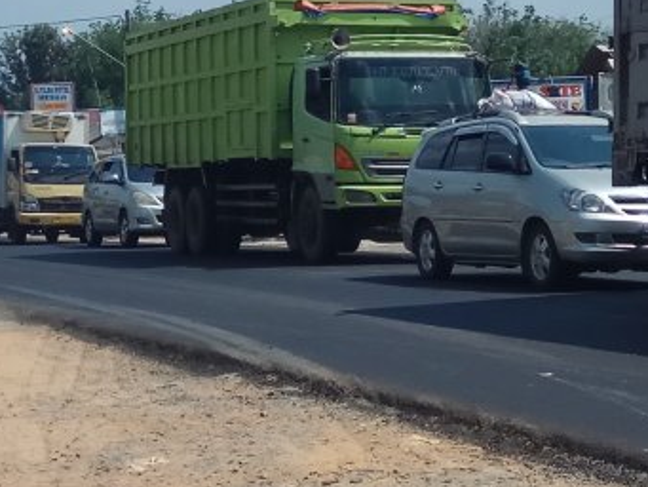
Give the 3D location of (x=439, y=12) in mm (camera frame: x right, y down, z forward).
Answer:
(1624, -3243, 26462)

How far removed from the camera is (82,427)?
1064cm

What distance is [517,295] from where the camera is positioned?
18.1m

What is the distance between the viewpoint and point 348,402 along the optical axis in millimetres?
11184

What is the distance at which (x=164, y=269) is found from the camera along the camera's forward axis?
86.3ft

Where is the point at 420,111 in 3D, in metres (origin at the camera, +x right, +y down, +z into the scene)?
(1.26, -1.72, 24.59)

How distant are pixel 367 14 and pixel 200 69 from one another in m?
3.83

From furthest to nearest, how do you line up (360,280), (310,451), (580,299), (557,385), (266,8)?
(266,8) > (360,280) > (580,299) > (557,385) > (310,451)

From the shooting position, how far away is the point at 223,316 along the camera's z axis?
17.1 m

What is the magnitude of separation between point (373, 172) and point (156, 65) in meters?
8.34

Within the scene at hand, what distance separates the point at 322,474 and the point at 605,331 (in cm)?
585

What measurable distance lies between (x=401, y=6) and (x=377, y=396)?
15.4 metres

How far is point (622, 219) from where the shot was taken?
17845 mm

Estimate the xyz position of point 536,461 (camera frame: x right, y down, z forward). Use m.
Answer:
(1.02, 1.04, 9.02)

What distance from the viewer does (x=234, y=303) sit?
735 inches

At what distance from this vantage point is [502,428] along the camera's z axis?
993 centimetres

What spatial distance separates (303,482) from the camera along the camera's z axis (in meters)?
8.68

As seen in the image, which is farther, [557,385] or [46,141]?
[46,141]

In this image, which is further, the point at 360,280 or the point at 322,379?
the point at 360,280

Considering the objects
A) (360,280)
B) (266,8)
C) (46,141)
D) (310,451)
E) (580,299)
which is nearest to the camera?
(310,451)

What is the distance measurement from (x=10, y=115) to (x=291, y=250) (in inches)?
658

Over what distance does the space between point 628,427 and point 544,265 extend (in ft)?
29.4

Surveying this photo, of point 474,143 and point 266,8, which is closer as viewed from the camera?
point 474,143
